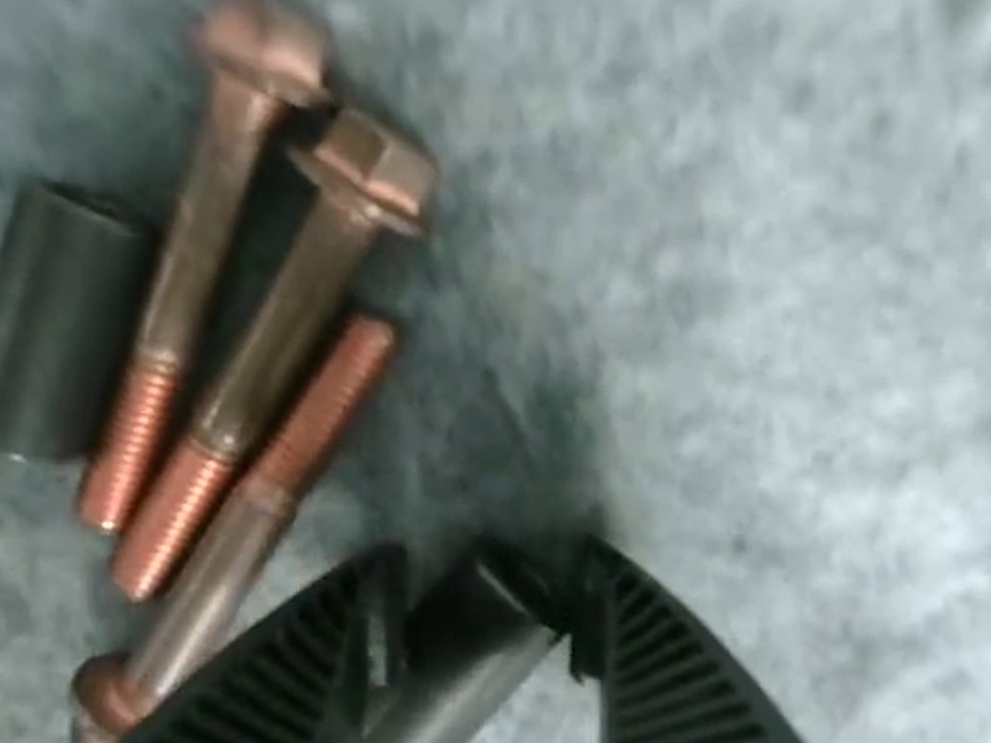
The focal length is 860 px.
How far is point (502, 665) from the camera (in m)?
0.109
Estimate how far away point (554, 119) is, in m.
0.107
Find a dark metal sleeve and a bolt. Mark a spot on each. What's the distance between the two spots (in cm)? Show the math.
Dark metal sleeve: at (75, 262), depth ≈ 10.5 cm
Bolt: at (264, 54), depth ≈ 9.8 cm
Offset across the image ≈ 3.3 cm
Depth offset = 10.5 − 9.8 = 0.7 cm
Total distance = √(offset across the image² + depth offset²) = √(3.3² + 0.7²) = 3.4 cm
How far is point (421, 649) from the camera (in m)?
0.112
